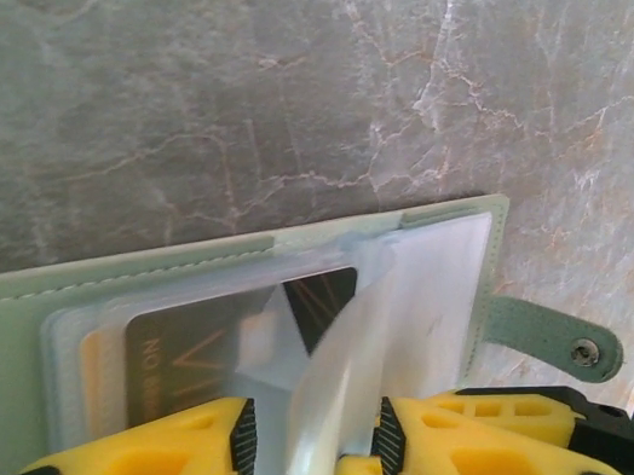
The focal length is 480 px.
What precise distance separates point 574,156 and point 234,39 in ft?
0.59

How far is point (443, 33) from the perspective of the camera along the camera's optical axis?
12.5 centimetres

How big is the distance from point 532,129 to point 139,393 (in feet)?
0.52

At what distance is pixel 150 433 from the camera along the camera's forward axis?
0.239 ft

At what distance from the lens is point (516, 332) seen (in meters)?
0.19

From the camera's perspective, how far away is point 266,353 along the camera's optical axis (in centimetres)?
10.5

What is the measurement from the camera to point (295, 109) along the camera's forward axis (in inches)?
3.93

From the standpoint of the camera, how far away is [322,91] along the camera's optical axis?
0.10 m

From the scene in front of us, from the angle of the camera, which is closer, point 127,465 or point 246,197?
point 127,465

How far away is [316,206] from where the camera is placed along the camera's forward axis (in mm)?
112

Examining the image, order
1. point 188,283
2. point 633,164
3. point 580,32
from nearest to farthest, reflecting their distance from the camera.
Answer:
1. point 188,283
2. point 580,32
3. point 633,164

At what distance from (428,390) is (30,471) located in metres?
0.14

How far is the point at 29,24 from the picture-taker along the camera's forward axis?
2.55 inches

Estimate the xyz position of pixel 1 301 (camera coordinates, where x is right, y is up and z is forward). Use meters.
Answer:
(-0.049, -0.010, 0.072)

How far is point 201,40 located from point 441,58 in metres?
0.07

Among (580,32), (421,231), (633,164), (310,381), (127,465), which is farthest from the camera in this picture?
(633,164)

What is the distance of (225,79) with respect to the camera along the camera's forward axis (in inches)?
3.43

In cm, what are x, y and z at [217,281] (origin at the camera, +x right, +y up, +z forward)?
(-2.0, -0.9, 9.6)

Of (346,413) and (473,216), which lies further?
(473,216)

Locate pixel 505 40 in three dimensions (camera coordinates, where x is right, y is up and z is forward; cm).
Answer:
(5.8, 6.0, 14.6)

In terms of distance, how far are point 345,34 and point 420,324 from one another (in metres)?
0.10
